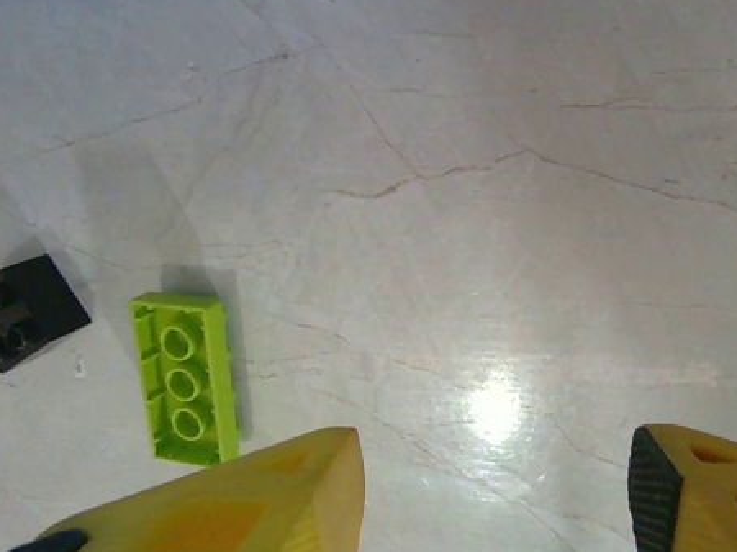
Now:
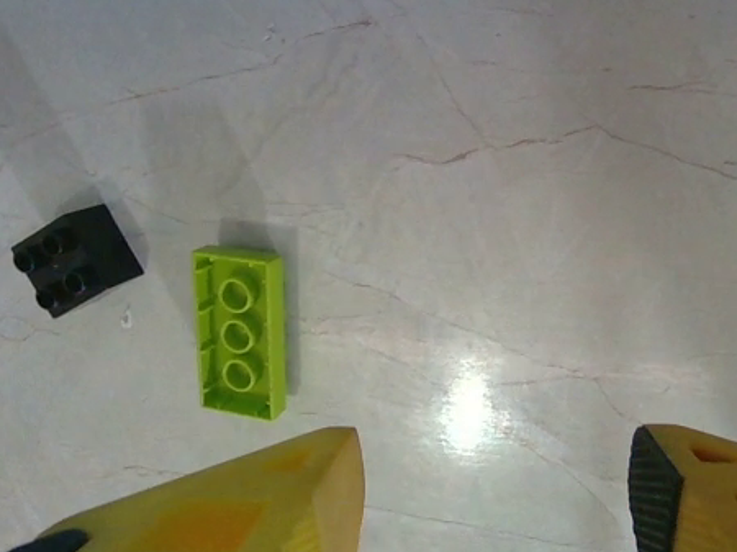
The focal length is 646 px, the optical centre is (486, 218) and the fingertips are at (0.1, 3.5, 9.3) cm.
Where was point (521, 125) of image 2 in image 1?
[450, 153]
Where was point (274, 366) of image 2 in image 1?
[221, 413]
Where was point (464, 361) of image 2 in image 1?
[414, 399]
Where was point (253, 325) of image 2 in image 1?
[197, 372]
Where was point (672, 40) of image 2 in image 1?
[597, 54]
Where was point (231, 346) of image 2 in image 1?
[177, 394]
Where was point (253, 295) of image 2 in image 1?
[194, 342]
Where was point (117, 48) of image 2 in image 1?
[44, 96]
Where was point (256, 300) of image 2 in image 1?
[198, 347]
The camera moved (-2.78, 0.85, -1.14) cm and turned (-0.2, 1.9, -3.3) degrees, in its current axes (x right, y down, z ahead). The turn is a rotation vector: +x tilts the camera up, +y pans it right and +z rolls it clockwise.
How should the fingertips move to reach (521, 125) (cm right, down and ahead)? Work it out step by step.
Same point in image 1: (450, 153)
Lens distortion: small
Corrected for the turn = (450, 153) rotated by (0.2, -1.9, 3.3) degrees = (432, 148)
Disparity in x = 432 - 521 = -89 px
Pixels from centre = 432 - 486 = -54 px
Depth = (focal length * move right - pixels from centre * move ahead) / disparity = (646 * (-2.78) - (-54) * (-1.14)) / (-89) = (-1795.88 - 61.56) / (-89) = -1857.44 / (-89) = 20.9 cm
Right of the camera = (x - centre x) * depth / focal length = (521 - 486) * 20.9 / 646 = 1.1 cm
Down from the camera = (y - centre y) * depth / focal length = (125 - 218) * 20.9 / 646 = -3.0 cm
Offset = (right, down, depth) - fingertips = (1.1, -3.0, 20.9) - (0.1, 3.5, 9.3) = (1.0, -6.5, 11.6) cm
Between the fingers? no
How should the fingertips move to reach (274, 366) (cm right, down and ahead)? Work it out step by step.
Same point in image 1: (221, 413)
Lens distortion: small
Corrected for the turn = (221, 413) rotated by (0.2, -1.9, 3.3) degrees = (185, 397)
Disparity in x = 185 - 274 = -89 px
Pixels from centre = 185 - 486 = -301 px
Depth = (focal length * move right - pixels from centre * move ahead) / disparity = (646 * (-2.78) - (-301) * (-1.14)) / (-89) = (-1795.88 - 343.14) / (-89) = -2139.02 / (-89) = 24.0 cm
Right of the camera = (x - centre x) * depth / focal length = (274 - 486) * 24.0 / 646 = -7.9 cm
Down from the camera = (y - centre y) * depth / focal length = (366 - 218) * 24.0 / 646 = 5.5 cm
Offset = (right, down, depth) - fingertips = (-7.9, 5.5, 24.0) - (0.1, 3.5, 9.3) = (-8.0, 2.0, 14.7) cm
Between the fingers? no
